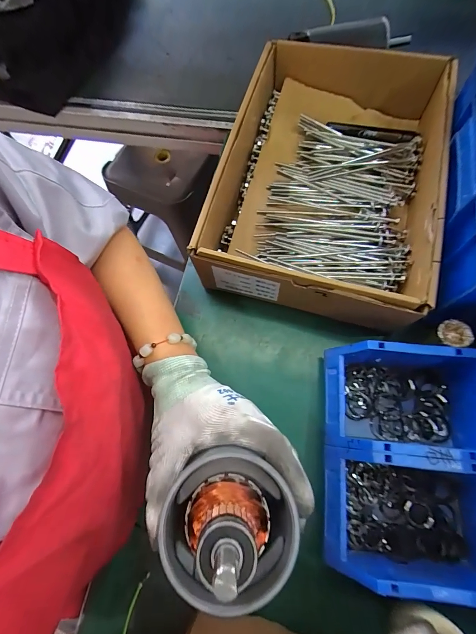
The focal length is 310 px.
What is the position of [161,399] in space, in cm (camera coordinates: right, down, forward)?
(-6.2, 6.6, 25.2)

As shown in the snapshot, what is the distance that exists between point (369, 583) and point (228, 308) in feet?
1.031

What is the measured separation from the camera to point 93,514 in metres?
0.199

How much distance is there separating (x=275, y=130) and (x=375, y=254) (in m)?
0.241

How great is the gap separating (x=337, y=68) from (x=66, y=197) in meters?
0.456

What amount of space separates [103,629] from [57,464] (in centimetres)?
27.9

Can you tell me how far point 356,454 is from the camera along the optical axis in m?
0.302

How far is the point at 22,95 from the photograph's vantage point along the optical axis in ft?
1.916

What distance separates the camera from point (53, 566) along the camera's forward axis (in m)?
0.178

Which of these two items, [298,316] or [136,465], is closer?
[136,465]

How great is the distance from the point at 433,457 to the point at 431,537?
0.101 meters

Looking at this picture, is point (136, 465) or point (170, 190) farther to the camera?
point (170, 190)

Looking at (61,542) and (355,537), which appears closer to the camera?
(61,542)

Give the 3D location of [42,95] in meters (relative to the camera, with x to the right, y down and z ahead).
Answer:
(-0.364, -0.412, 0.582)

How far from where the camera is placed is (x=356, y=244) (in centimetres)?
39.7

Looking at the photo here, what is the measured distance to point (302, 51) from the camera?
470 millimetres

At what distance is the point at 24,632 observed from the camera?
0.563ft

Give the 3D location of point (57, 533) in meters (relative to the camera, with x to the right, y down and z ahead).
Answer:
(-0.101, 0.121, 0.176)

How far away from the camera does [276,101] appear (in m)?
0.491

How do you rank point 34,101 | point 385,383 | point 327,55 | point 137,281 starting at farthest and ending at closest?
point 34,101
point 327,55
point 385,383
point 137,281

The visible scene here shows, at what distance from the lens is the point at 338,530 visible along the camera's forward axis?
0.977 feet

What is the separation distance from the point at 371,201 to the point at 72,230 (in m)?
0.360

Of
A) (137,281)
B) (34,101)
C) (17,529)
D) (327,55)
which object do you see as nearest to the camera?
(17,529)
